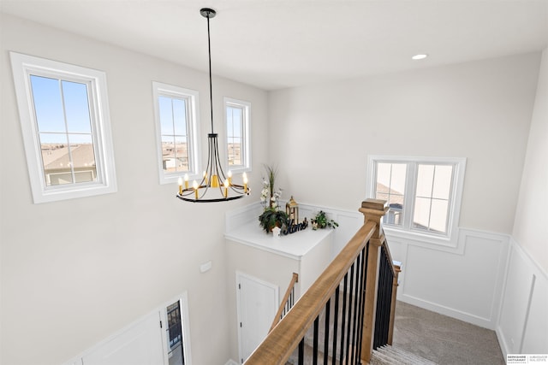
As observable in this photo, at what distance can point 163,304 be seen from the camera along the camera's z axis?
3.37 meters

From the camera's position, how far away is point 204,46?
266 cm

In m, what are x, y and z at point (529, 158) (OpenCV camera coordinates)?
(2.93, -0.27, 2.81)

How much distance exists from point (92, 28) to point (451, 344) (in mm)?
5333

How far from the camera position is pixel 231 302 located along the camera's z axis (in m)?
4.29

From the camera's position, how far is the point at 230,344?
4.44 m

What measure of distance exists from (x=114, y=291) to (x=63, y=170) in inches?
57.1

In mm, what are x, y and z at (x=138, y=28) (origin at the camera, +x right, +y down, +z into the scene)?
(-1247, -1416, 2258)

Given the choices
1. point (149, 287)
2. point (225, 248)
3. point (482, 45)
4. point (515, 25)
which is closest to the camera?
point (515, 25)

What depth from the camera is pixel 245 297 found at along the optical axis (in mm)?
4156

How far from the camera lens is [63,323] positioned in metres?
2.49

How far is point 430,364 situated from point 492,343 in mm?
2086

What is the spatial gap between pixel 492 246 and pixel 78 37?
17.5 feet

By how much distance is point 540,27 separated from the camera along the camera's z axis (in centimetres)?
222

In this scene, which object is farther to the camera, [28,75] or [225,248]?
[225,248]

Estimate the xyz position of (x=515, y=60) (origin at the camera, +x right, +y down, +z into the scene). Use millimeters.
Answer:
(2828, -1432, 2873)

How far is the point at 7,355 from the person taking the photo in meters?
2.17

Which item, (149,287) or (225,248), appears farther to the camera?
(225,248)

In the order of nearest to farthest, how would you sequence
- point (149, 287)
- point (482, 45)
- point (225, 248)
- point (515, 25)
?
point (515, 25) → point (482, 45) → point (149, 287) → point (225, 248)

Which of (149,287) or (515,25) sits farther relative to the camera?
(149,287)

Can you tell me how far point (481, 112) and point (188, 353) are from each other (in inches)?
207

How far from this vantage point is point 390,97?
3.66 metres

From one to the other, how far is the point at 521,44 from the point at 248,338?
5.36 meters
